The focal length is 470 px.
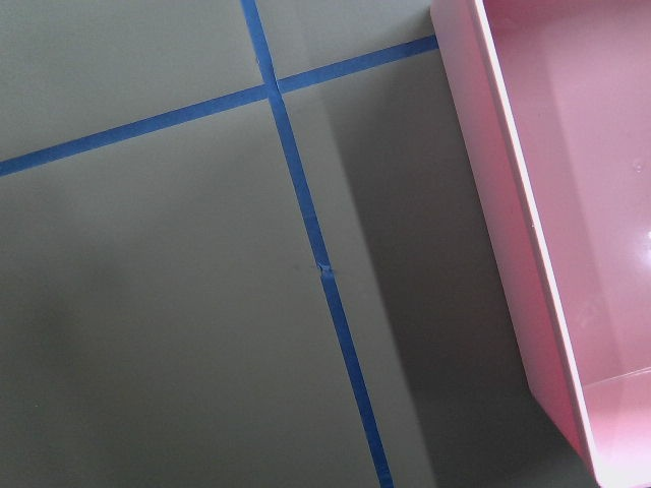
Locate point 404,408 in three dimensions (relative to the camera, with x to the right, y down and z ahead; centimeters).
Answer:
(5.9, 12.2, 35.7)

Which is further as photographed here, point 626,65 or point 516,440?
point 516,440

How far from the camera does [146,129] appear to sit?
337 mm

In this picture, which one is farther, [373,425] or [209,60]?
[373,425]

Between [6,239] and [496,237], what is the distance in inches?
13.79

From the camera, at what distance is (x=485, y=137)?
0.927 ft

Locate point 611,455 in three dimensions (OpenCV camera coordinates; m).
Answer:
(0.183, 0.134, 0.301)

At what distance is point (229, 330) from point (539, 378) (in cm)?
21.9

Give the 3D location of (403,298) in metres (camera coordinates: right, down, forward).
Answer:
(0.057, 0.038, 0.349)

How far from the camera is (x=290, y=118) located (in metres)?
0.336

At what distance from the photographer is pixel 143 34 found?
330 millimetres

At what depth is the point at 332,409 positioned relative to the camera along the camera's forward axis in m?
0.357

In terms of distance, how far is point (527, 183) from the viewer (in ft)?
0.778

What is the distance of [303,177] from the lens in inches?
13.40

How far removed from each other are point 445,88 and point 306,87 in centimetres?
9.8

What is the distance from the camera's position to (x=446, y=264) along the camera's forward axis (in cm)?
34.6

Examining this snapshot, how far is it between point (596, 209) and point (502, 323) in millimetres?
106

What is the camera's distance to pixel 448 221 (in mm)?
343

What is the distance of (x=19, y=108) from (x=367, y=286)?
0.918 ft

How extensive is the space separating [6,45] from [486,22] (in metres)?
0.321
